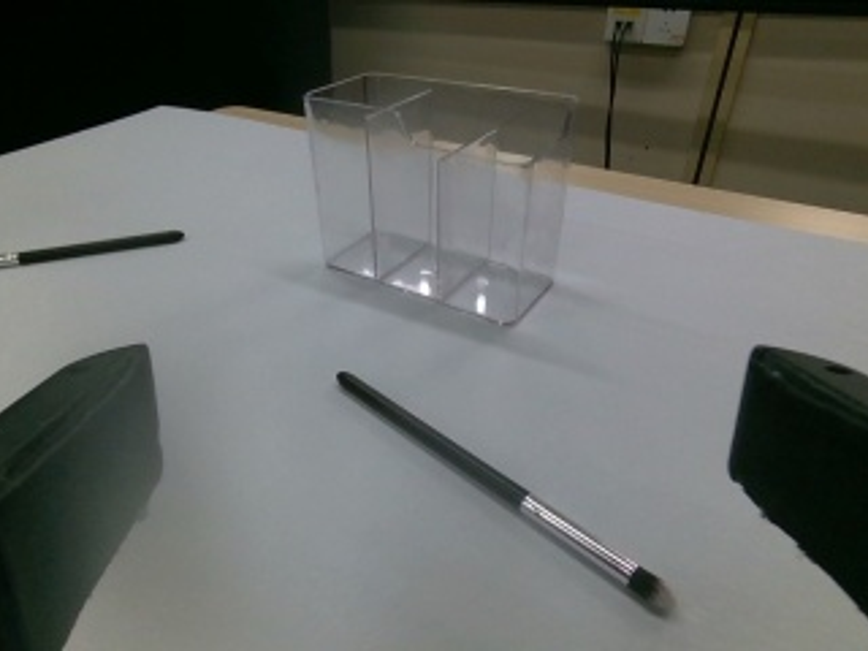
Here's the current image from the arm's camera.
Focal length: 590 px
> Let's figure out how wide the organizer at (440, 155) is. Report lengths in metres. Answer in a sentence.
The width of the organizer at (440, 155) is 0.131 m.
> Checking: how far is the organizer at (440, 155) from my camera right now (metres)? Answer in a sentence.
The organizer at (440, 155) has a depth from the camera of 0.269 m.
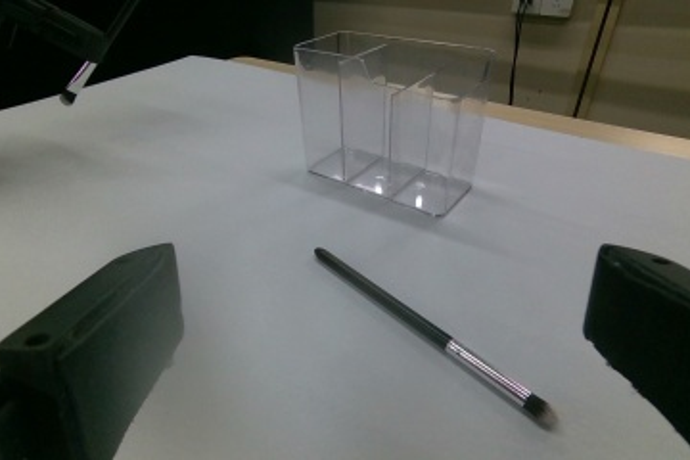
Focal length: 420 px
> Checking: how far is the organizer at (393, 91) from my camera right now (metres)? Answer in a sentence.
The organizer at (393, 91) has a depth from the camera of 0.259 m.
